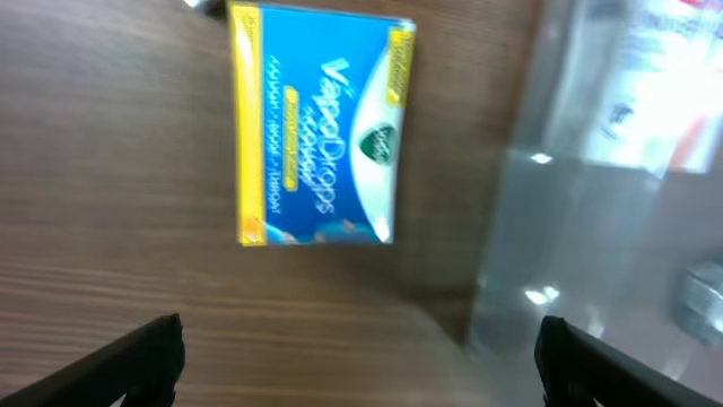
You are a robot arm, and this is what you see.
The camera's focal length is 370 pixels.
Q: Distance from camera: which is greater, the spot at (470,96) or the spot at (678,247)?
A: The spot at (678,247).
Q: Work out how far the spot at (449,223) is from the camera's viewpoint.
A: 24.0 centimetres.
Q: what is distance of the spot at (603,63) to the camera
A: 17.9 centimetres.
Q: How far back from the lens is the spot at (482,20)?
A: 19.8 centimetres.
